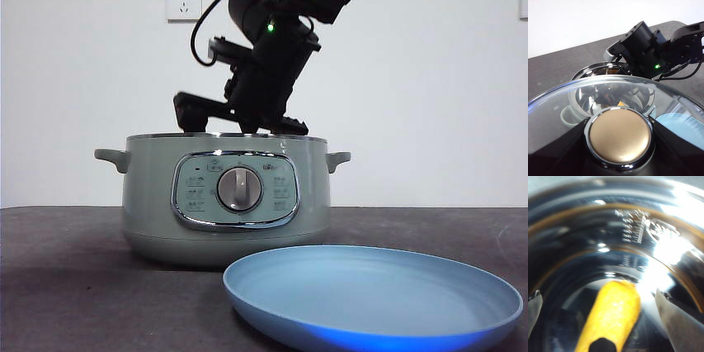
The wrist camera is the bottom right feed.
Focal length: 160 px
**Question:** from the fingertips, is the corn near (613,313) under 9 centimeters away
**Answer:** yes

